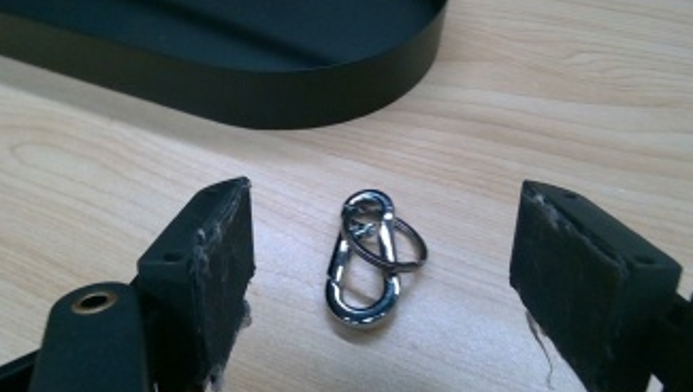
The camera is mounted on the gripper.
### What is the distance between the camera and the surface at x=546, y=373? Roughly is fine.
132 mm

### Can you measure the surface at x=384, y=171 to the surface at x=256, y=169? Roughly is fine.
48 mm

### From the camera, how far is the surface at x=625, y=201? Roughly is fine.
170 mm

### So how far away from us is the surface at x=60, y=192 in this picture? Roughly is fine.
167 mm

### Find the depth of the surface at x=190, y=354. Roughly is fine.
72 mm

### Measure the straight-line distance from the surface at x=625, y=201 to the surface at x=190, y=354. Roughly is fine.
162 mm

### distance camera the surface at x=455, y=199
Roughly is fine.
169 mm

